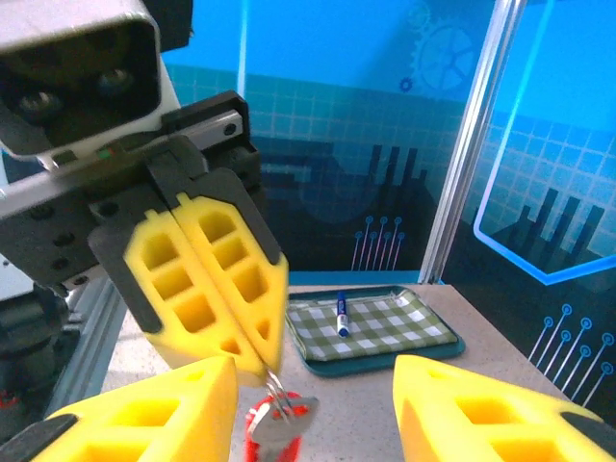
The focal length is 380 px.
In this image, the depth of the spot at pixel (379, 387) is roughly 22 inches.
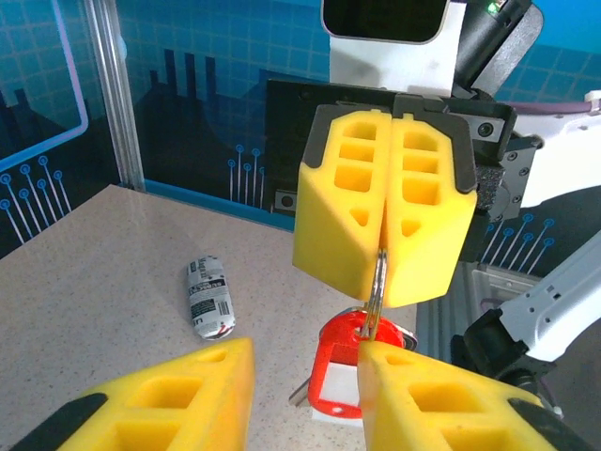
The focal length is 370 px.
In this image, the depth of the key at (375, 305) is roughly 3 inches.
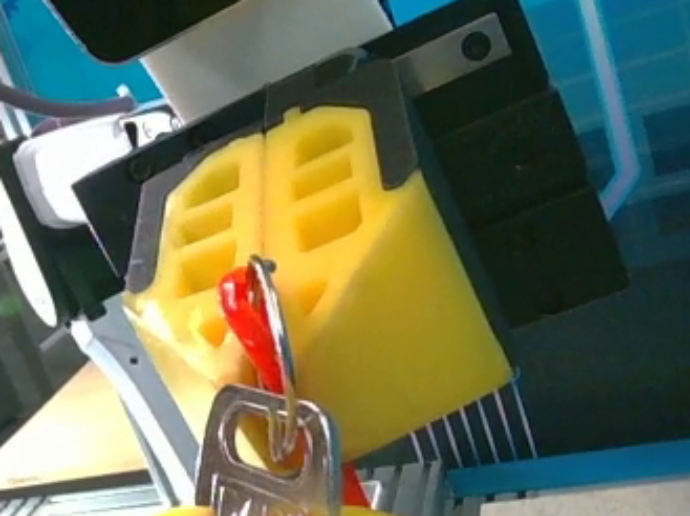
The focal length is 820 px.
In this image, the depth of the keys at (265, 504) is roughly 4 inches.
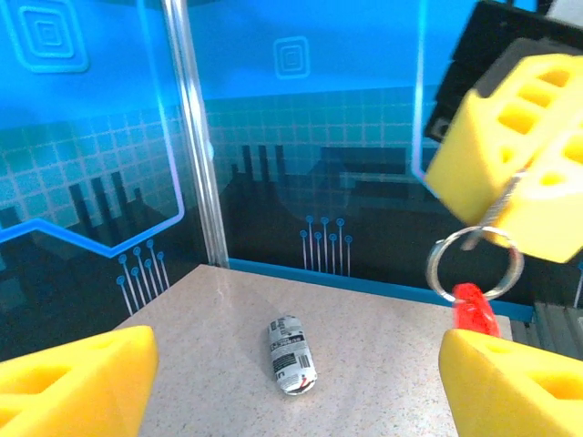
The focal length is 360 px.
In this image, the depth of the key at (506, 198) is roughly 3 inches.
